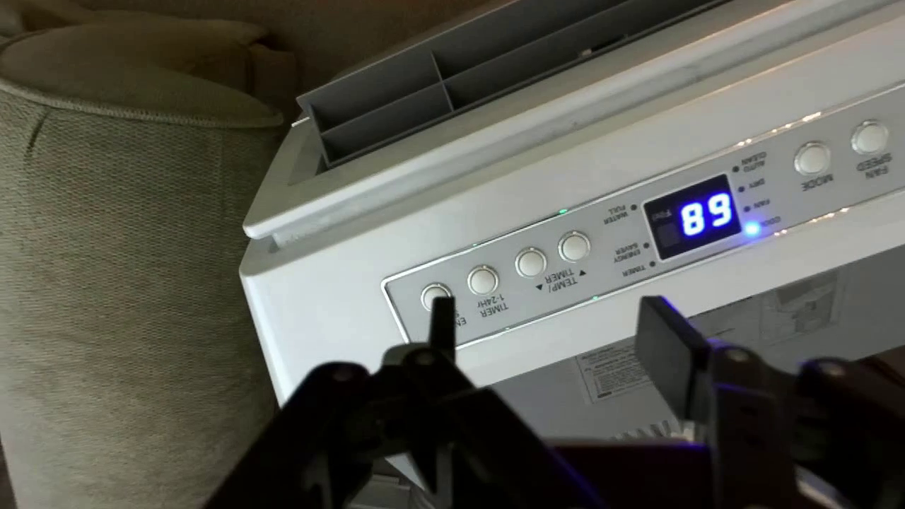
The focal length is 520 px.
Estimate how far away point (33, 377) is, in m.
0.439
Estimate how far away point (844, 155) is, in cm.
23.8
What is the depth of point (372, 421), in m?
0.113
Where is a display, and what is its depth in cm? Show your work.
Pixel: (693, 216)
Endpoints: (651, 232), (733, 203)
Span in the image = sqrt((733 - 651)**2 + (232 - 203)**2) = 87 px
True span ~ 4.0 cm
Depth = focal length * true span / span in the image = 520 * 4.0 / 87 = 23.9 cm
